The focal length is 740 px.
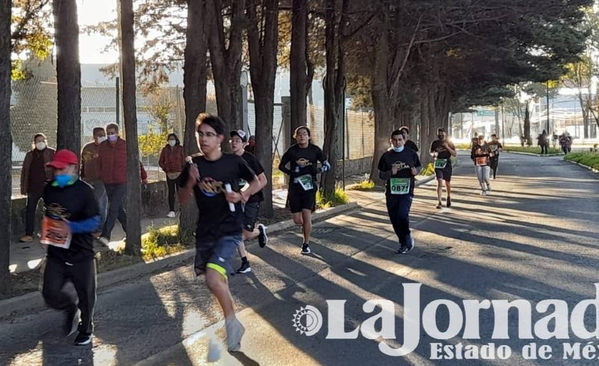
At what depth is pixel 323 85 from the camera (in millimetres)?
22963

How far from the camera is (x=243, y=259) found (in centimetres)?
963

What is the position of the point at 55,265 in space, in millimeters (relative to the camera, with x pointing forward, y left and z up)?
(6262, 2075, -698)

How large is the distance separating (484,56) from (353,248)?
73.0 feet

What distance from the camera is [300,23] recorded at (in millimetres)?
18005

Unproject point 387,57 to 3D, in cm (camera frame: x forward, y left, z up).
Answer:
(2695, -324, 462)

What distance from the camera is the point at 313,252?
11.3 metres

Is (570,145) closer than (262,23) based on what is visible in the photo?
No

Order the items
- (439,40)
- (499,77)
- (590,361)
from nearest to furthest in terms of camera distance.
(590,361) < (439,40) < (499,77)

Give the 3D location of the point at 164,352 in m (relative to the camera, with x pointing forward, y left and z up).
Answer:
(5.99, 1.10, -1.38)

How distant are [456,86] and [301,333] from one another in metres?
40.3

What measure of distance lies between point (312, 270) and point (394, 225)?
1854 mm

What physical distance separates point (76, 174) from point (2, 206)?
6.07 ft

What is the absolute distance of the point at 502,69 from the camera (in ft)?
112

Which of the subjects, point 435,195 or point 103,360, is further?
point 435,195

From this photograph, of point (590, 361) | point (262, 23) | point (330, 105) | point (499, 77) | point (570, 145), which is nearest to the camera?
point (590, 361)

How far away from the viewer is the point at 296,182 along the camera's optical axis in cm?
1098

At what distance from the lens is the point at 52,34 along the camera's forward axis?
41.9 ft

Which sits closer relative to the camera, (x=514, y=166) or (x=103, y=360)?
(x=103, y=360)

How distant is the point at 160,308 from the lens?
7738 millimetres

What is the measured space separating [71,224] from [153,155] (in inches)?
523

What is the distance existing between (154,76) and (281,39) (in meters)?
6.38

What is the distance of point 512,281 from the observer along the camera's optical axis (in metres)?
8.47
